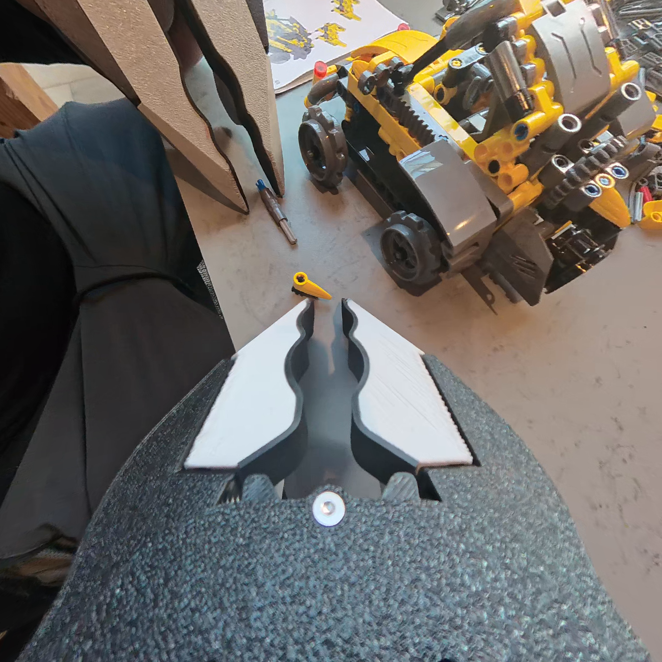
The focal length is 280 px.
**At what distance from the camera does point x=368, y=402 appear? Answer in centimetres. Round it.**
Around 8 centimetres.

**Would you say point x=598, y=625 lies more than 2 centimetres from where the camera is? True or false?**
True

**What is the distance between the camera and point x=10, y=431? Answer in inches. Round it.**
It's roughly 8 inches from the lens.

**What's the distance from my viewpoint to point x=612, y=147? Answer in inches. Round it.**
Approximately 4 inches.

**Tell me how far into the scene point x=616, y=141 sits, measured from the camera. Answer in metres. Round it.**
It's roughly 0.10 metres from the lens.

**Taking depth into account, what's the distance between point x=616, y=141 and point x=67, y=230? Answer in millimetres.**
398 millimetres or so.

